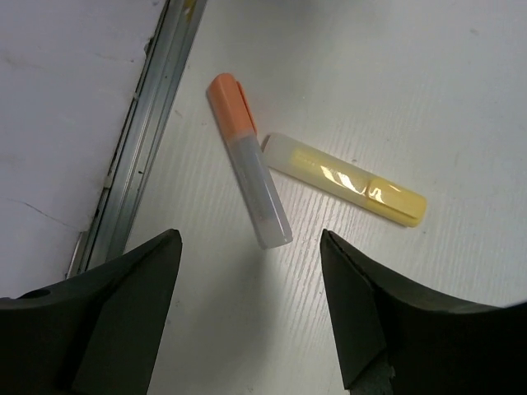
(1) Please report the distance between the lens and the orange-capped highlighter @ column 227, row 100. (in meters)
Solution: 0.207
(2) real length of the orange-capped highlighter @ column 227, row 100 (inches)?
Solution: 4.6
